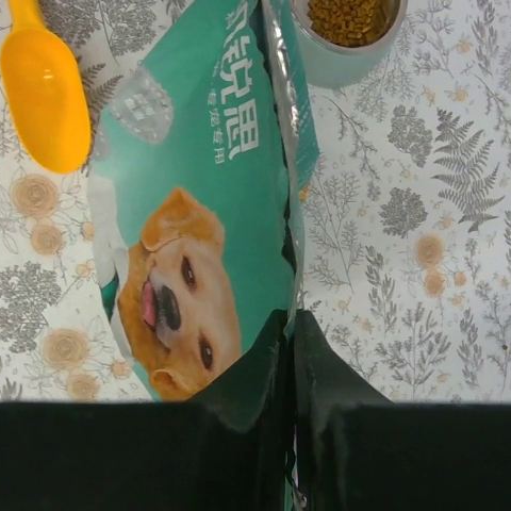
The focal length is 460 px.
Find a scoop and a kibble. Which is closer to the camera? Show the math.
Scoop: at (37, 64), depth ~ 39.5 cm
Kibble: at (348, 20), depth ~ 48.1 cm
Depths: 39.5 < 48.1
Closer to the camera: scoop
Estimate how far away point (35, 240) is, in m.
0.426
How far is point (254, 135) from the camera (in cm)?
16.0
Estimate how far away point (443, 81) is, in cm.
54.8
